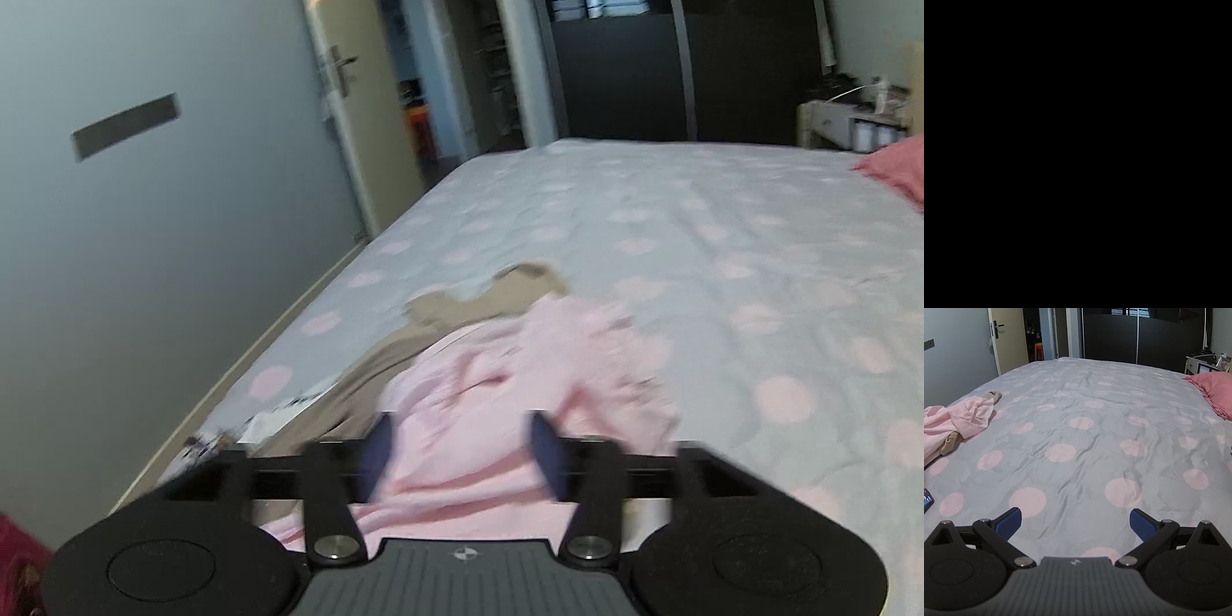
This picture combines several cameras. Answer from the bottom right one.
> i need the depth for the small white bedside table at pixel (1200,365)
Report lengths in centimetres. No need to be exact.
119
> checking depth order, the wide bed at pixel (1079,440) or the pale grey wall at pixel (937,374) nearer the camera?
wide bed
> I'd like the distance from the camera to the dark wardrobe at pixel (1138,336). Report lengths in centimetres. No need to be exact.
178
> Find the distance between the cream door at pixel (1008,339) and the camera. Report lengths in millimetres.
1829
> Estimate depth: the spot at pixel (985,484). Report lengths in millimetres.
354
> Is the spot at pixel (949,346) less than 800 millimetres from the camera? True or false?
False.
